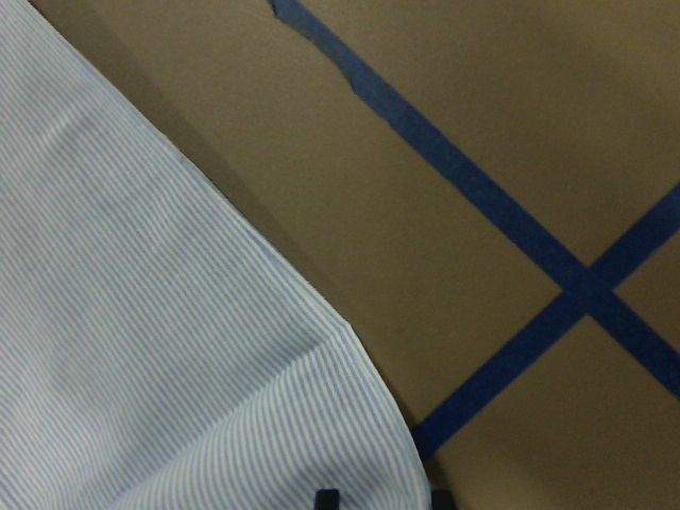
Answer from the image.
Which object has the greater depth, point [389, 159] or point [83, 176]?
Answer:
Point [83, 176].
I'd like to know how much farther point [251, 214] is than point [574, 438] from where the camera is. A rough figure will do.
Answer:
1 inch.
Give the 3D distance separating point [591, 138] and point [82, 82]. A rough figure will do.
Answer:
7 inches.
Report the depth value at point [598, 456]. A rough figure will do.
Answer:
6 inches.
